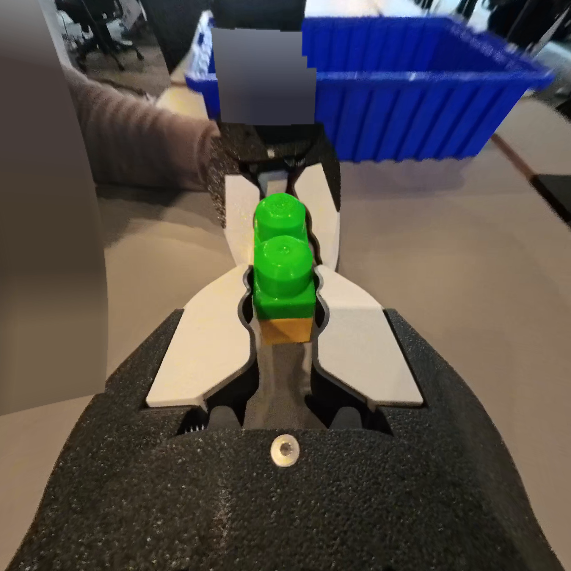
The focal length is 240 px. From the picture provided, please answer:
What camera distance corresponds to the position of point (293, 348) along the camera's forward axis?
0.649ft

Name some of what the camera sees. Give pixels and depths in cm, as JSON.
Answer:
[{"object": "beige table", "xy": [432, 262], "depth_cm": 25.1}, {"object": "green block", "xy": [282, 271], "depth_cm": 10.4}, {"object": "yellow block", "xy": [285, 330], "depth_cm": 13.9}, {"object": "blue bin", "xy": [417, 105], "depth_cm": 29.2}]

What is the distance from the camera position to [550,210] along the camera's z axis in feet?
0.989

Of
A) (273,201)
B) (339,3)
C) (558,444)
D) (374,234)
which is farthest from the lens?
(339,3)

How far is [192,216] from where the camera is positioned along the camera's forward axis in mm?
280

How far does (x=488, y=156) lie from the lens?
36.8 centimetres

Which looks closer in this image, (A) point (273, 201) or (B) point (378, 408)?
(B) point (378, 408)

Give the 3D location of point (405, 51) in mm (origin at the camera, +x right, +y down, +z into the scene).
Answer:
(216, -420, 430)

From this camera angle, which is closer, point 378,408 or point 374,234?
point 378,408

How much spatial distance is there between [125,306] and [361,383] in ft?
0.729

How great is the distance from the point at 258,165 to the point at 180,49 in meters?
1.006

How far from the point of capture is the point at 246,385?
71mm

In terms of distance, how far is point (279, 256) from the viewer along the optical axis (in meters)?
0.105

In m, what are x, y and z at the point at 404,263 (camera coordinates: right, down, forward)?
(0.123, -0.023, 0.250)

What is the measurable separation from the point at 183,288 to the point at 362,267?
0.585 ft

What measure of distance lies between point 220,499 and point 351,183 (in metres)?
0.346

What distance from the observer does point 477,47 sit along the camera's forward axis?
35.0 centimetres

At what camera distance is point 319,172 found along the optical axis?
188mm
